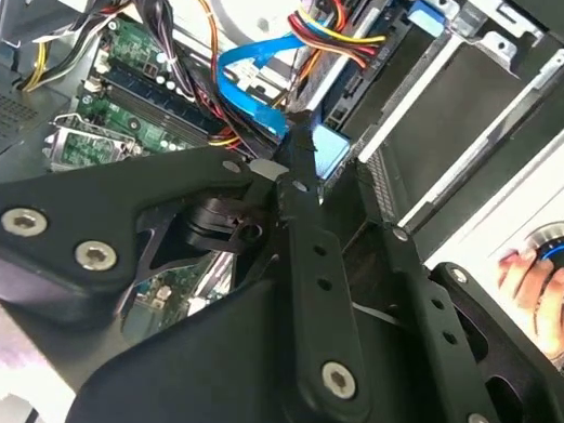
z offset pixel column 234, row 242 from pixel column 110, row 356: 2 inches
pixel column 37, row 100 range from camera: 14 inches
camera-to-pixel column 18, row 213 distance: 3 inches
